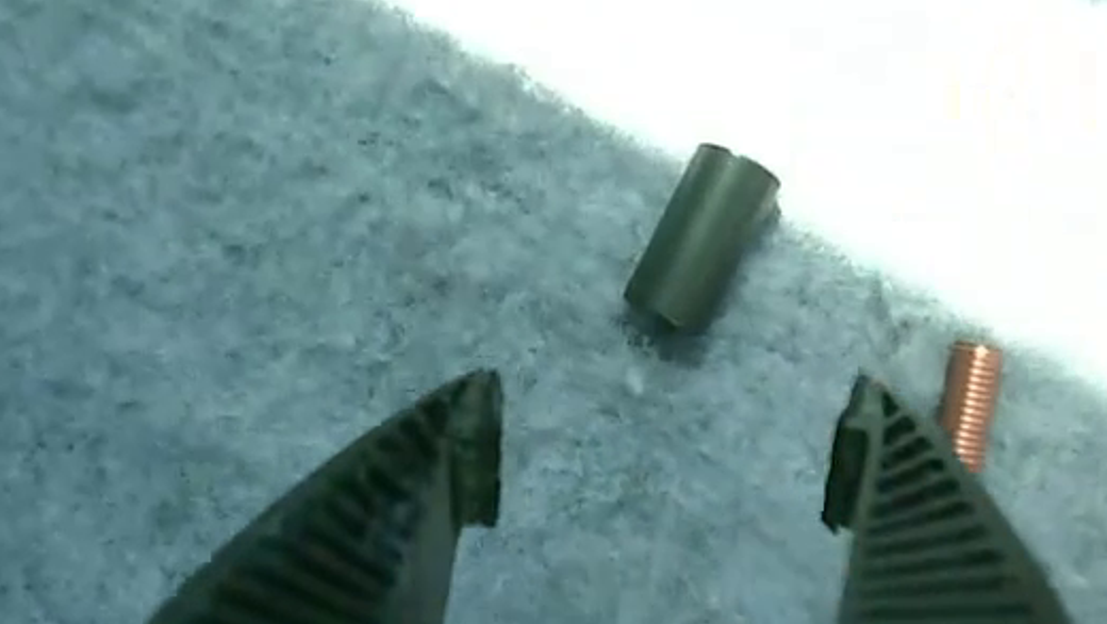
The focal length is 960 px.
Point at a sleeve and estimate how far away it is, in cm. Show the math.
Location: (705, 241)
Edges: (661, 322), (747, 158)
Size in pixels = √((747 - 661)² + (322 - 158)²) = 185 px
Real size ≈ 3.4 cm
Depth = focal length × real size / size in pixels = 960 × 3.4 / 185 = 17.6 cm
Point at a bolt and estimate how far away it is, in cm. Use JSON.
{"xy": [967, 405], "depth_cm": 17.8}
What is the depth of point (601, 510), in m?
0.19
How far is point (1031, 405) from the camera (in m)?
0.18
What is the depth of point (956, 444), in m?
0.18
